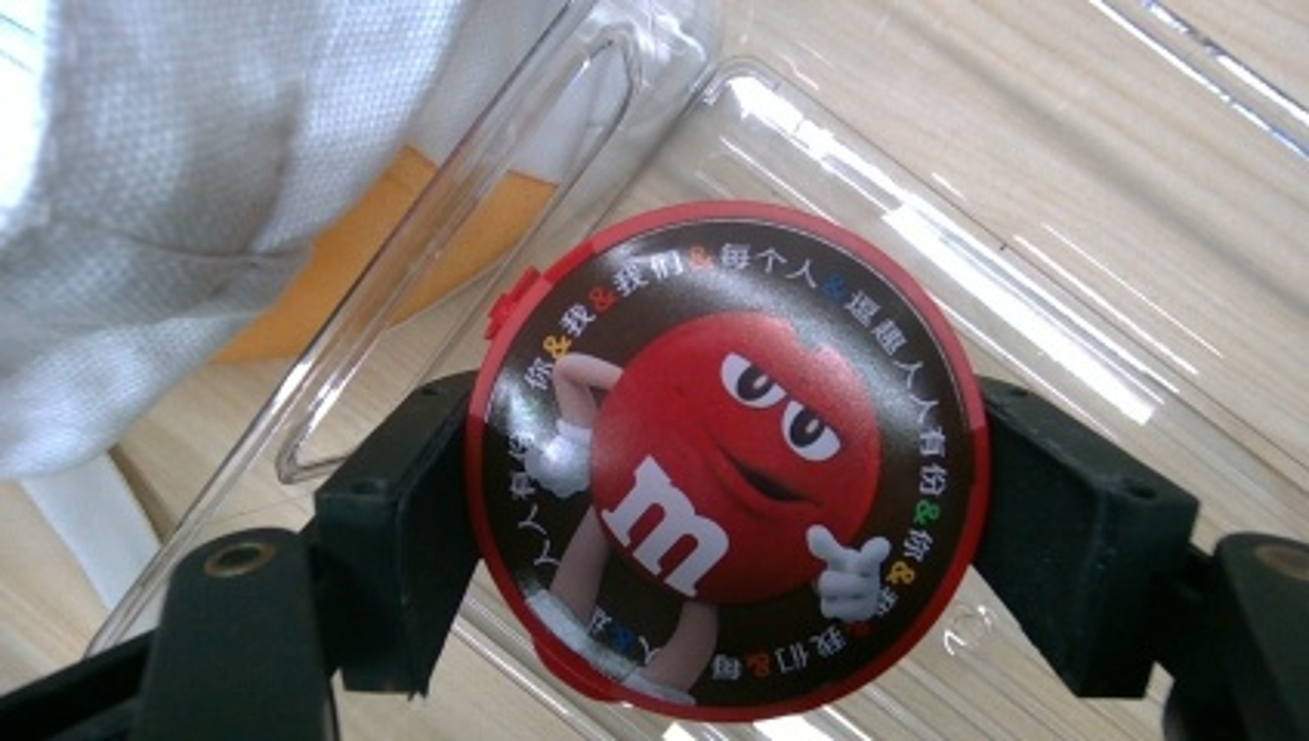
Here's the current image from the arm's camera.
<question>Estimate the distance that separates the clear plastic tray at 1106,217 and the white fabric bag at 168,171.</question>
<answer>7.1 inches</answer>
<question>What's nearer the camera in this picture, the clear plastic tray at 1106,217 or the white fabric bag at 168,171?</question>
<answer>the white fabric bag</answer>
